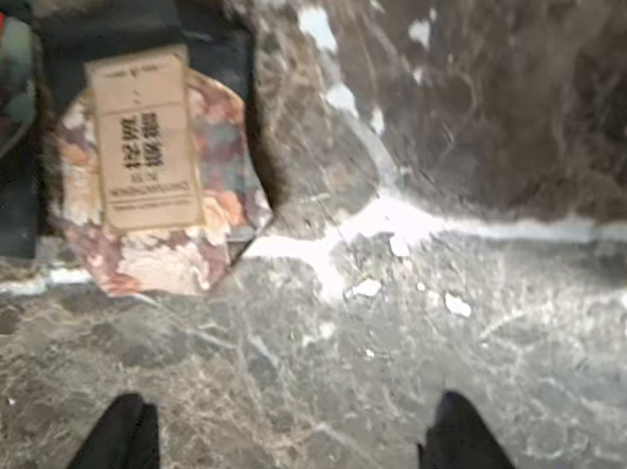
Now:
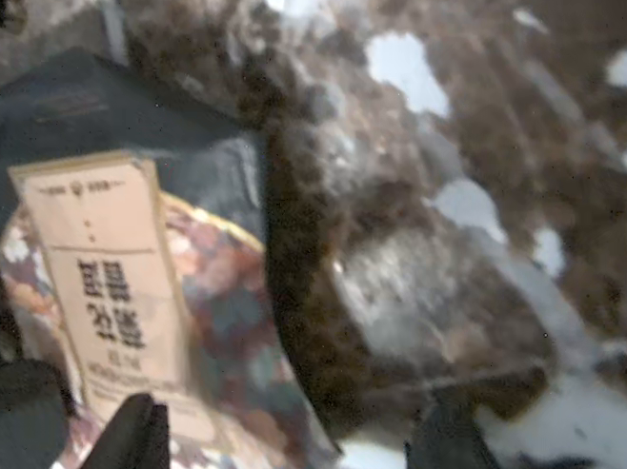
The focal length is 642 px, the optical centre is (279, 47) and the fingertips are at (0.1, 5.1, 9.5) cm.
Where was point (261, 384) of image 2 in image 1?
[231, 177]
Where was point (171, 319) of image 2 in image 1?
[183, 142]
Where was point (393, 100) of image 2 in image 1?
[309, 42]
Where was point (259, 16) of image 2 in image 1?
out of view
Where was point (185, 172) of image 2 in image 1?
[207, 54]
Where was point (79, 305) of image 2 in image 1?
[115, 149]
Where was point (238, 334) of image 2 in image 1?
[222, 147]
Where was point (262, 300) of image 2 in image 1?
[239, 129]
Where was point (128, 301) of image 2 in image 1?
[156, 136]
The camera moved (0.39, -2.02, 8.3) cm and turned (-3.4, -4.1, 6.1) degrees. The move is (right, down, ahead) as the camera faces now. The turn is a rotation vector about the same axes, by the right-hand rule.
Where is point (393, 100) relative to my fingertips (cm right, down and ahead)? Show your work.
Same point in image 1: (309, 42)
Lens distortion: small
Corrected for the turn = (309, 42) rotated by (3.4, 4.1, -6.1) degrees = (353, -2)
Disparity in y = -2 − 100 = -102 px
Pixels from centre = -2 − 47 = -49 px
Depth = (focal length × move down − pixels from centre × move ahead) ÷ disparity = (642 × (-2.02) − (-49) × 8.3) ÷ (-102) = (-1296.84 − (-406.7)) ÷ (-102) = -890.14 ÷ (-102) = 8.7 cm
Right of the camera = (x − centre x) × depth ÷ focal length = (393 − 279) × 8.7 ÷ 642 = 1.5 cm
Down from the camera = (y − centre y) × depth ÷ focal length = (100 − 47) × 8.7 ÷ 642 = 0.7 cm
From the fingertips = (right, down, depth) − fingertips = (1.5, 0.7, 8.7) − (0.1, 5.1, 9.5) = (1.4, -4.4, -0.8) cm
Is that point where the fingertips would close? no
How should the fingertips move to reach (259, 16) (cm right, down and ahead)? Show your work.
Same point in image 1: out of view, so can't triangulate
Estimated depth ≈ 9.8 cm
Right of the camera = (x − centre x) × depth ÷ focal length = (259 − 279) × 9.8 ÷ 642 = -0.3 cm
Down from the camera = (y − centre y) × depth ÷ focal length = (16 − 47) × 9.8 ÷ 642 = -0.5 cm
From the fingertips = (right, down, depth) − fingertips = (-0.3, -0.5, 9.8) − (0.1, 5.1, 9.5) = (-0.4, -5.6, 0.3) cm
Is that point where the fingertips would close? no
